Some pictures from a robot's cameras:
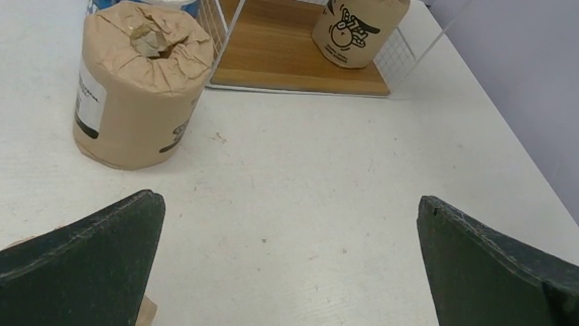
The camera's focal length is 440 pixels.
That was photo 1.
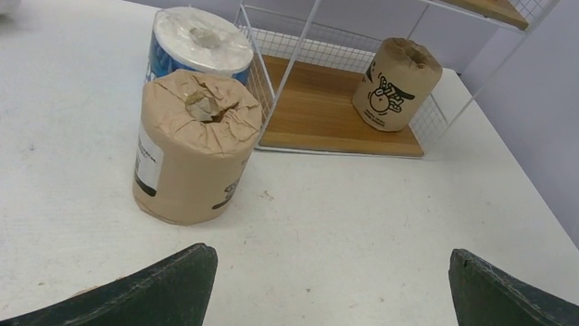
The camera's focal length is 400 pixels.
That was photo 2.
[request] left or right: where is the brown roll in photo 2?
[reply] left
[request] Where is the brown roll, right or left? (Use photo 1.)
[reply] left
